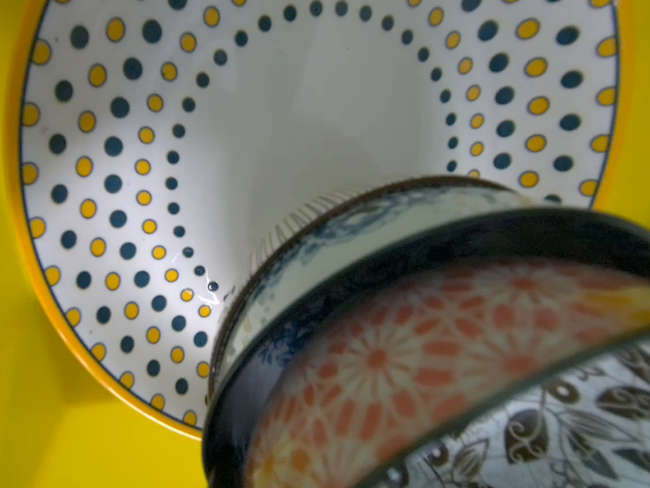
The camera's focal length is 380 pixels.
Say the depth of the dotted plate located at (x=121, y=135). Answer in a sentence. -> The estimated depth of the dotted plate located at (x=121, y=135) from the camera is 4.6 inches.
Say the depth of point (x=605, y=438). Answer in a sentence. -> The estimated depth of point (x=605, y=438) from the camera is 4.7 inches.
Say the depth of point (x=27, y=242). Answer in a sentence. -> The estimated depth of point (x=27, y=242) from the camera is 3.8 inches.
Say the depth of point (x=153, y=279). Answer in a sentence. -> The estimated depth of point (x=153, y=279) from the camera is 5.5 inches.
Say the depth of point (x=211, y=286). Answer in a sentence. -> The estimated depth of point (x=211, y=286) from the camera is 5.9 inches.
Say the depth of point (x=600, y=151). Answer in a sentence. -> The estimated depth of point (x=600, y=151) from the camera is 6.3 inches.
